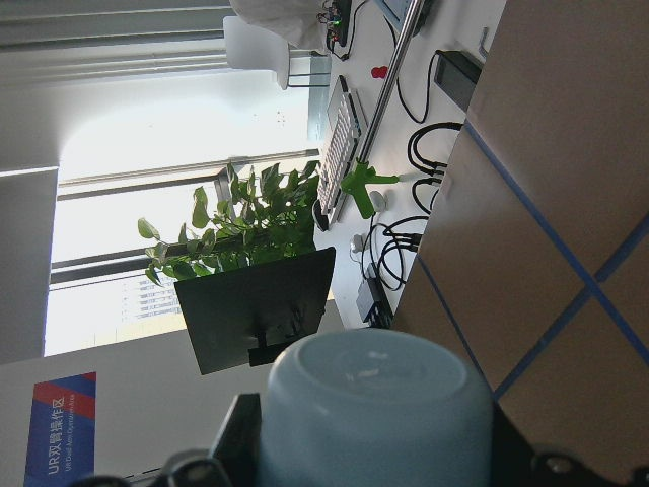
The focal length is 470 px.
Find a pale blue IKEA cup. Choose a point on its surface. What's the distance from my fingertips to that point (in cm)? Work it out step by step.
Where the fingertips would meet: at (361, 413), depth: about 16.0 cm
Pale blue IKEA cup: at (375, 408), depth: about 10.3 cm
Forward = object depth - fingertip depth = 10.3 - 16.0 = -5.7 cm
Right of the fingertips: about -0.1 cm
Down from the fingertips: about -2.2 cm
Total distance = sqrt(forward^2 + right^2 + down^2) = sqrt((-5.7)^2 + (-0.1)^2 + (-2.2)^2) = 6.1 cm
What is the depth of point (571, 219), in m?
0.414
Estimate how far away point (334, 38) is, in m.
1.109
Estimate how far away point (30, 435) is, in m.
2.177
